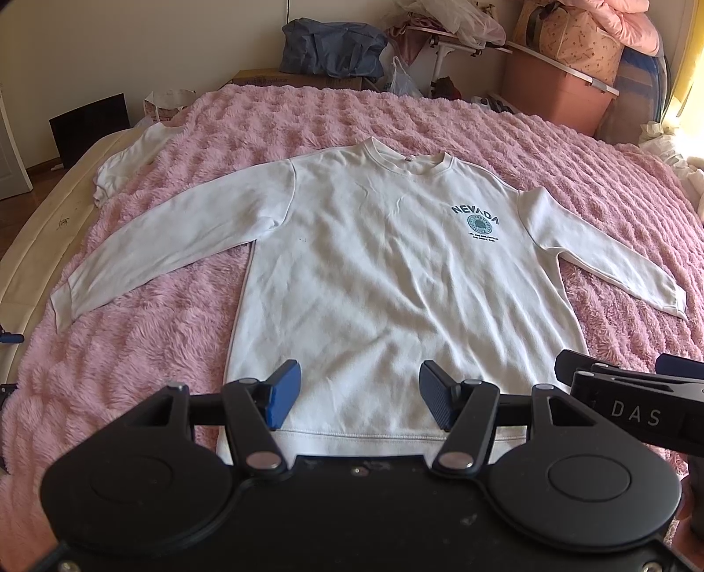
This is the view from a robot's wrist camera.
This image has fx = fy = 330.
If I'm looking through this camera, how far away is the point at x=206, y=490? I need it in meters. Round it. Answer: 0.05 metres
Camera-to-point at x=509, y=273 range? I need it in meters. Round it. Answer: 0.48 metres
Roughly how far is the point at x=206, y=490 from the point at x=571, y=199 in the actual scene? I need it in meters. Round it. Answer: 0.84 metres
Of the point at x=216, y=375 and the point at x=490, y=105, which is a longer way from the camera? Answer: The point at x=490, y=105
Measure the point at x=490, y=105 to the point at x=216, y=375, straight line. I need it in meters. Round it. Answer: 1.62 metres
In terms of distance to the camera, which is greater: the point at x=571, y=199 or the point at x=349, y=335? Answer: The point at x=571, y=199
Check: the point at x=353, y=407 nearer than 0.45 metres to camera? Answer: Yes
